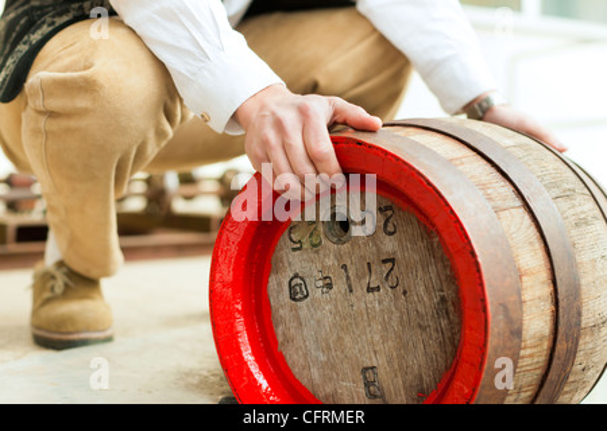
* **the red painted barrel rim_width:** 1 foot.
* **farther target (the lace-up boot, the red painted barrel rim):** The lace-up boot.
